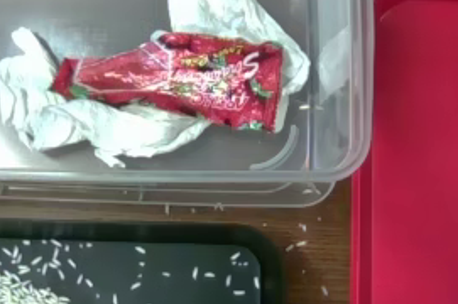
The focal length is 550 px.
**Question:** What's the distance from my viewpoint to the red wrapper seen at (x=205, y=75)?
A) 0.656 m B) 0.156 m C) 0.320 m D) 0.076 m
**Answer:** C

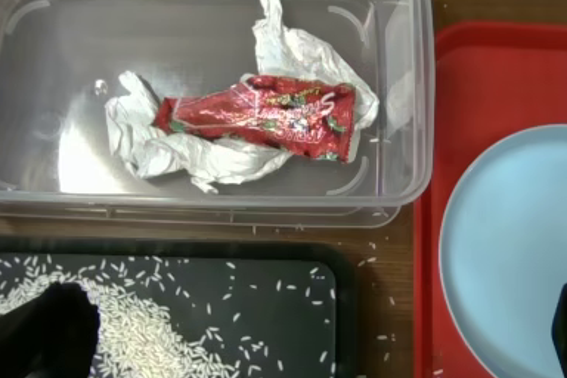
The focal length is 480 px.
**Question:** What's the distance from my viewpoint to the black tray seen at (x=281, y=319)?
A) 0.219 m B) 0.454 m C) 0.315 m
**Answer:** C

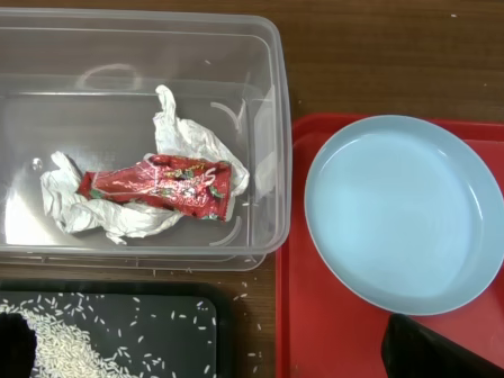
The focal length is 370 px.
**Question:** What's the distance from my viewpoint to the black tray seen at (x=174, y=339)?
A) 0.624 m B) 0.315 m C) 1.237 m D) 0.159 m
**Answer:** B

